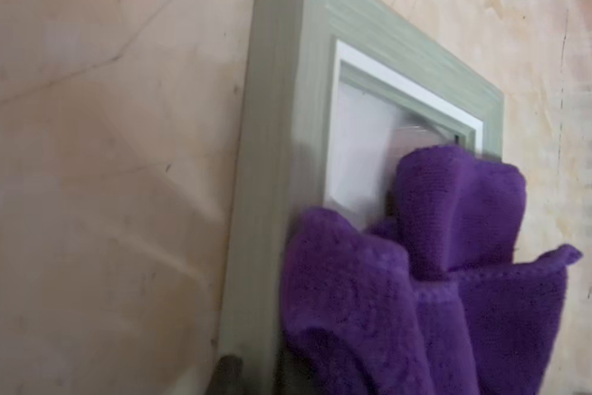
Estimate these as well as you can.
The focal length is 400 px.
### how far is the deep purple fleecy cloth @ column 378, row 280 away from the gripper tips
3.6cm

